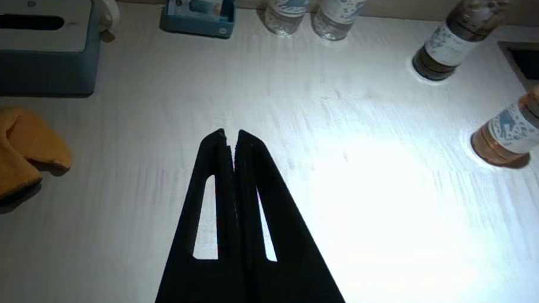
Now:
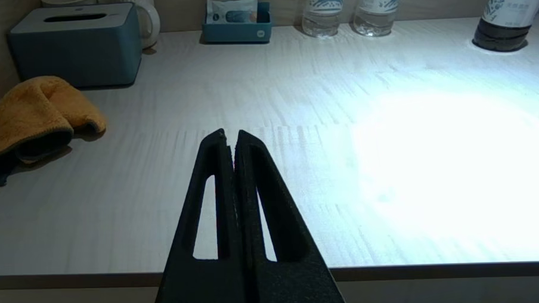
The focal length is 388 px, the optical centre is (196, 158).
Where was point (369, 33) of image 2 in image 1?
[326, 33]
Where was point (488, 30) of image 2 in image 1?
[426, 60]
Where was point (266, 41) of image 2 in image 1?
[227, 36]
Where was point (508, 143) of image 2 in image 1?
[403, 202]
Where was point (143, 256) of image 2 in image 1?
out of view
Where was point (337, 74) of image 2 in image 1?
[288, 97]
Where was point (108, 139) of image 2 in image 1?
[75, 173]
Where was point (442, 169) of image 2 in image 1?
[349, 229]
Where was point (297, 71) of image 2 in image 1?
[253, 89]
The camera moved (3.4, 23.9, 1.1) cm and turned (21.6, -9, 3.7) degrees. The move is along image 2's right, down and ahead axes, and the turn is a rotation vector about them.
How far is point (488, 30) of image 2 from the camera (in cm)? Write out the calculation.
Same point in image 1: (426, 60)
Lens distortion: small
With the camera's turn undone = (426, 60) rotated by (-21.6, 9, -3.7) degrees = (506, 188)
Disparity in y = 188 - 30 = 158 px
Pixels from centre = 188 - 158 = 30 px
Depth = (focal length · move down - pixels from centre · move ahead) / disparity = (388 · 23.9 - 30 · 1.1) / 158 = (9273.2 - 33) / 158 = 9240.2 / 158 = 58.5 cm
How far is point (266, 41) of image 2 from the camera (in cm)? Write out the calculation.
Same point in image 1: (227, 36)
Lens distortion: small
With the camera's turn undone = (227, 36) rotated by (-21.6, 9, -3.7) degrees = (284, 182)
Disparity in y = 182 - 41 = 141 px
Pixels from centre = 182 - 158 = 24 px
Depth = (focal length · move down - pixels from centre · move ahead) / disparity = (388 · 23.9 - 24 · 1.1) / 141 = (9273.2 - 26.4) / 141 = 9246.8 / 141 = 65.6 cm
